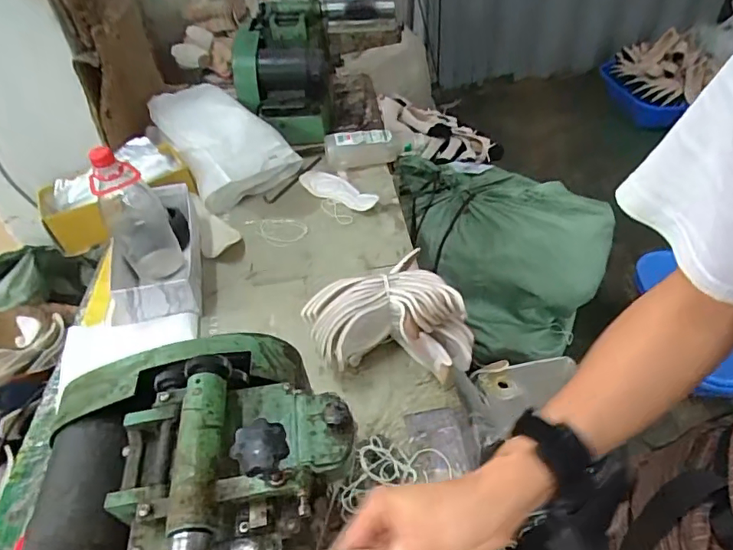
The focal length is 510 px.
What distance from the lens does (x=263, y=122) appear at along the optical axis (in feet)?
3.94

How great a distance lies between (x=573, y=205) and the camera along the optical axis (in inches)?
47.08

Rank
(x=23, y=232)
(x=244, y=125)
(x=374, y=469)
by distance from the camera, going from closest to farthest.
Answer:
1. (x=374, y=469)
2. (x=244, y=125)
3. (x=23, y=232)

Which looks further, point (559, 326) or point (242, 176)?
point (559, 326)

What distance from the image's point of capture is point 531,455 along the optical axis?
1.100ft

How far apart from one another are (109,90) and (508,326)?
3.597 feet

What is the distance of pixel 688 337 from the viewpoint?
35.3 cm

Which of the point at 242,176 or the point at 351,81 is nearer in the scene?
the point at 242,176

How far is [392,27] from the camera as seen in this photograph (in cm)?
120.6

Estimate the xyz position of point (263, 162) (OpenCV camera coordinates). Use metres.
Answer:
(-0.220, -0.241, 1.102)

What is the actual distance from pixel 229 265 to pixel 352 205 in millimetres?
286

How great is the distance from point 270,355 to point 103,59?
0.90 m

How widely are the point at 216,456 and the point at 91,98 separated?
0.97 metres

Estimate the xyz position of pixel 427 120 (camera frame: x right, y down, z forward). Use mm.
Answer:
(215, -544, 1778)

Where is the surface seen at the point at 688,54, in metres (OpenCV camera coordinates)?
(1.509, -1.036, 2.300)

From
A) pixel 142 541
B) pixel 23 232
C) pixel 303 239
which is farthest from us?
pixel 23 232

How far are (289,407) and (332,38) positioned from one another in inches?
42.38

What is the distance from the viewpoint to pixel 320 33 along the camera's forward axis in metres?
1.21

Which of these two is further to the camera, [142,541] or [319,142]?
[319,142]

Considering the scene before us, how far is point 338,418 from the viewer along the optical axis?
44.7 cm

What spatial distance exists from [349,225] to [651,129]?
199.8cm

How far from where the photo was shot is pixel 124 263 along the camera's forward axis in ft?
2.72

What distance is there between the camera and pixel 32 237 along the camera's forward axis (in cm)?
128.8
